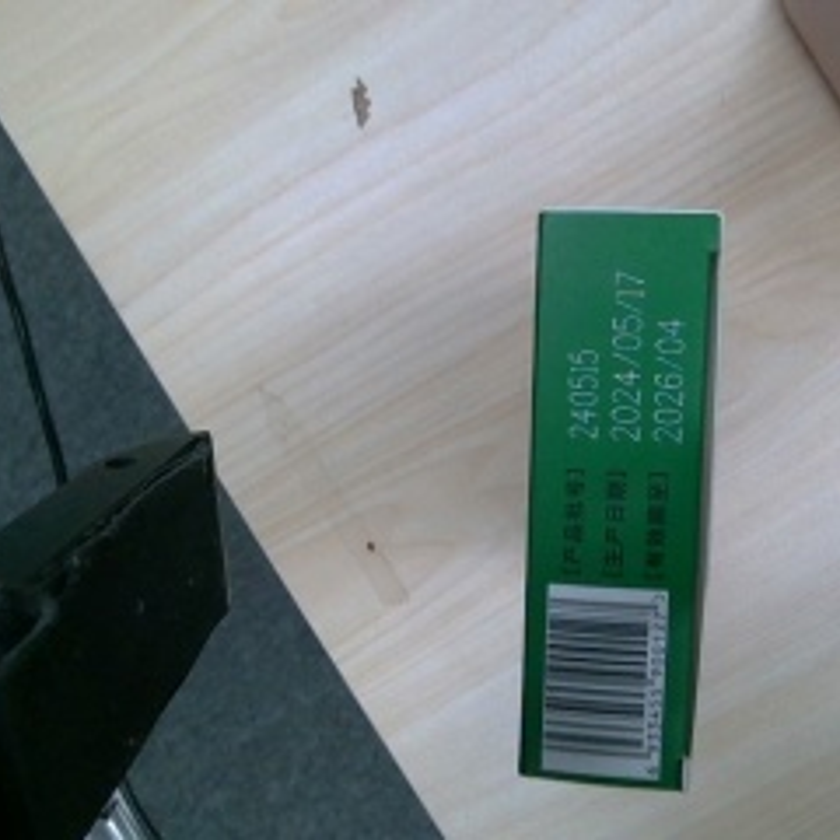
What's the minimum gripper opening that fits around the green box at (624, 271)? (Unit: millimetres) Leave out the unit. 27
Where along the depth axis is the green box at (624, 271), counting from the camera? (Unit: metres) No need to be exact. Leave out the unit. 0.12
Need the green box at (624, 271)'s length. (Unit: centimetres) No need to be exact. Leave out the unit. 9
